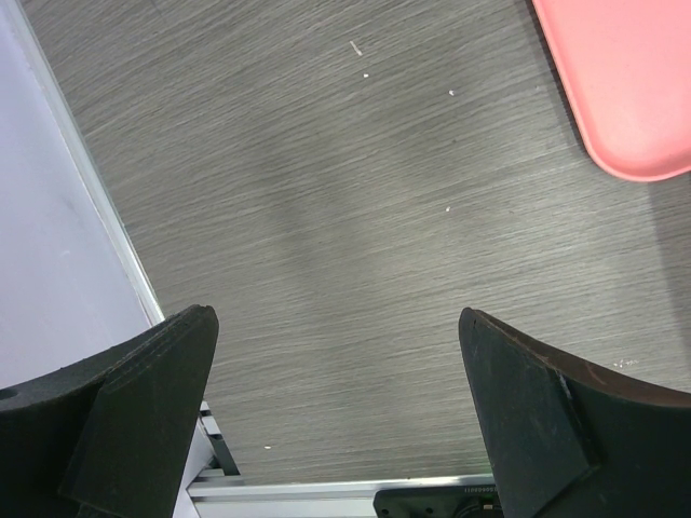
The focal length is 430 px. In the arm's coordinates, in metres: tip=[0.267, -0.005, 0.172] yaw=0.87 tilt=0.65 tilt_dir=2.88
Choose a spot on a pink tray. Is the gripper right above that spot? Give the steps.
Pink tray: at (620, 51)
Where the gripper would land: (408, 225)
Error right in the image ~ 0.111 m
Error up in the image ~ 0.106 m
Image right, in the arm's axes = (cos(yaw), sin(yaw)) = (cos(0.87), sin(0.87)) = (0.645, 0.764)
Image up, in the arm's axes = (-sin(yaw), cos(yaw)) = (-0.764, 0.645)
Move = error right * image right + error up * image up = 0.111 * (0.645, 0.764) + 0.106 * (-0.764, 0.645) = (-0.009, 0.153) m
New position = tip + move = (0.267, -0.005) + (-0.009, 0.153) = (0.258, 0.148) m
Length of the move = sqrt((-0.009)**2 + 0.153**2) = 0.153 m
Lined up (within 0.02 m)? 0.153 >= 0.02, so no
